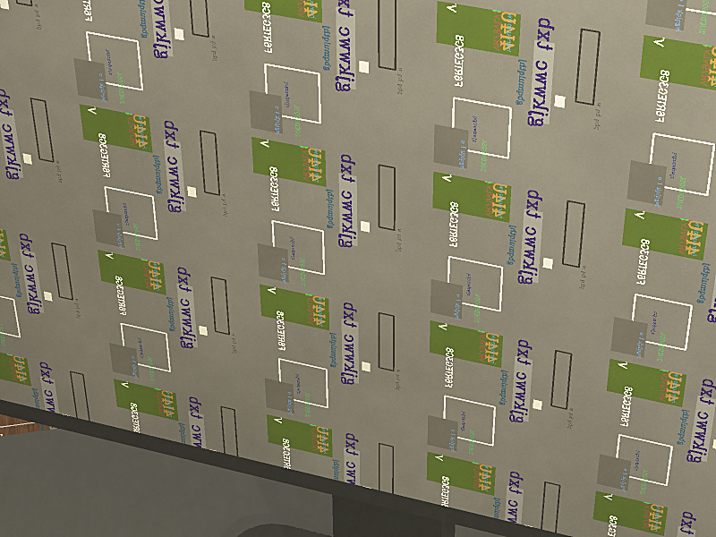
The image puts point <117, 324> at a depth of 83.1 centimeters.
The camera is separated from point <267, 114> by 72.7 centimeters.
Of point <51, 24> and point <123, 446>, nearest the camera position is point <51, 24>.
Point <265, 241> sits 76.9 centimeters from the camera.
In camera coordinates, point <165, 471> has a depth of 106.2 centimeters.
From the viewpoint of this photo, point <316, 107> is 71.7 centimeters away.
As the crow flies, point <123, 446> to point <267, 114> is 40.3 centimeters.
